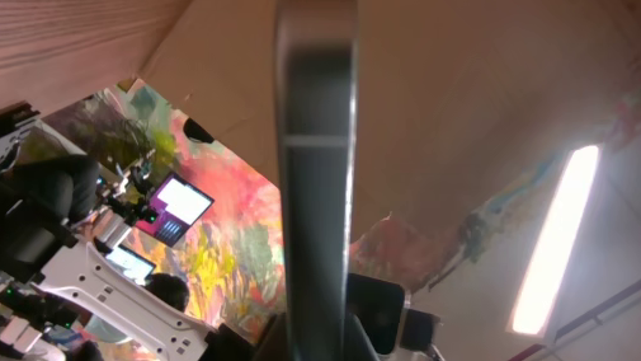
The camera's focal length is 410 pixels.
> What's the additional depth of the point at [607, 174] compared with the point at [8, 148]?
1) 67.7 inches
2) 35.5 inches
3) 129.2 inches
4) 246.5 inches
1)
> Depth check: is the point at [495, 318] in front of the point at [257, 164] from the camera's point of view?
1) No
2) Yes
1)
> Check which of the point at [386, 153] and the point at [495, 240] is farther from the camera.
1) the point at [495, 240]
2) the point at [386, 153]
1)
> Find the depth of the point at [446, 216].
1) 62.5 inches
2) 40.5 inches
2)
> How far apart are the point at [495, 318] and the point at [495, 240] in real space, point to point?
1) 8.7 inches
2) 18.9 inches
2)
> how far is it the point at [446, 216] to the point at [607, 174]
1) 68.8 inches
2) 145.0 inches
1)
